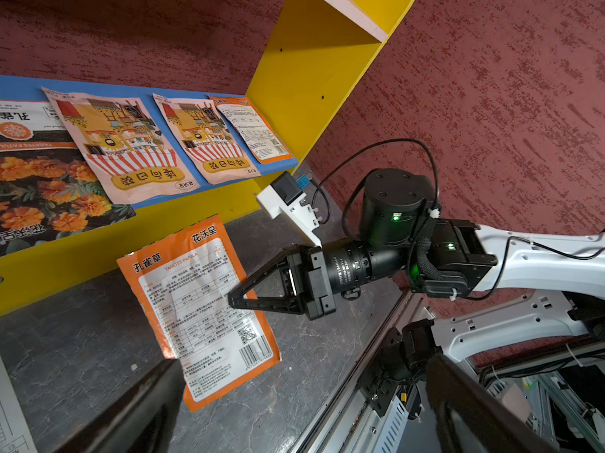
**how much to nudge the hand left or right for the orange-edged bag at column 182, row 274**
5.1 in left

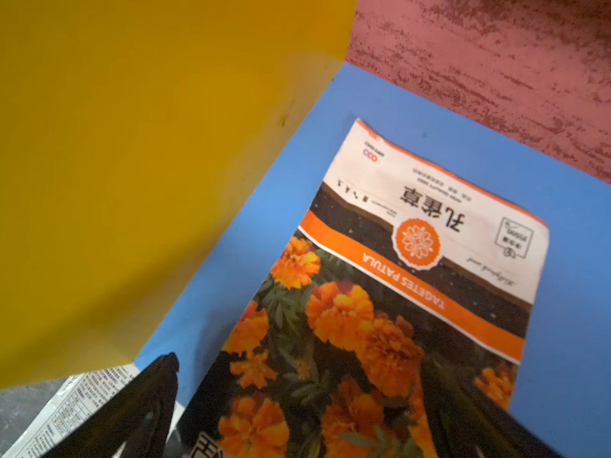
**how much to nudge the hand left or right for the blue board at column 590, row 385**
4.8 in right

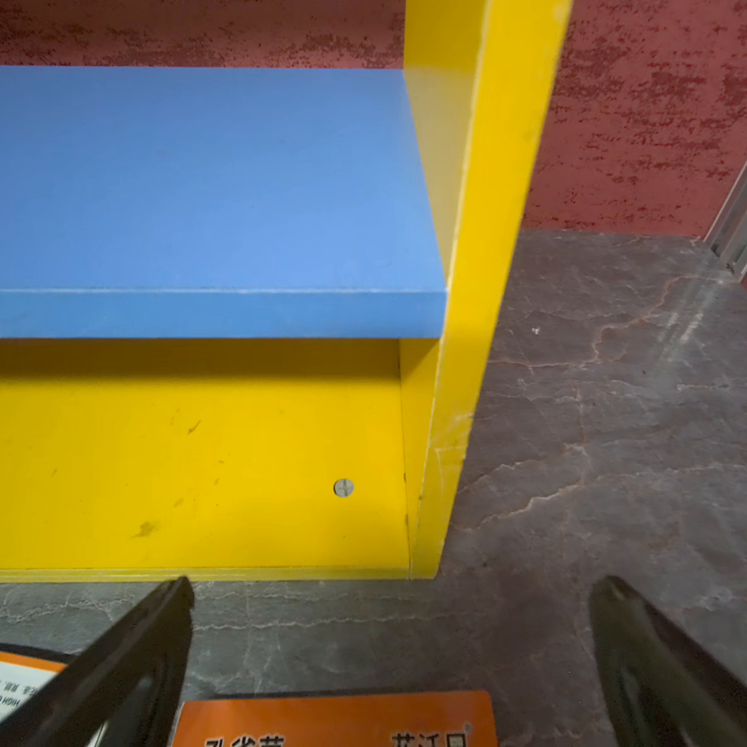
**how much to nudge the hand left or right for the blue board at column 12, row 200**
4.2 in left

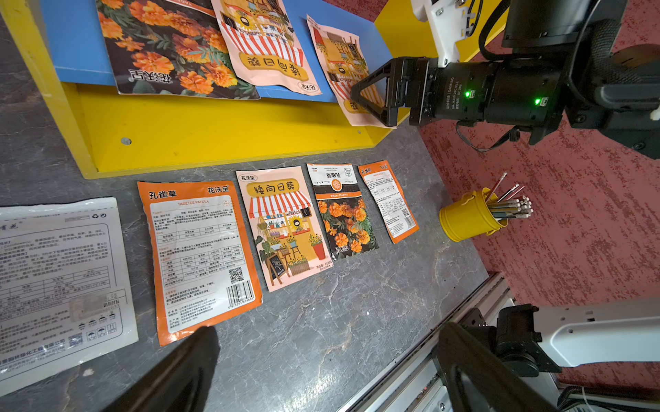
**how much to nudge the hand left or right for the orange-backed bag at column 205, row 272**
5.7 in left

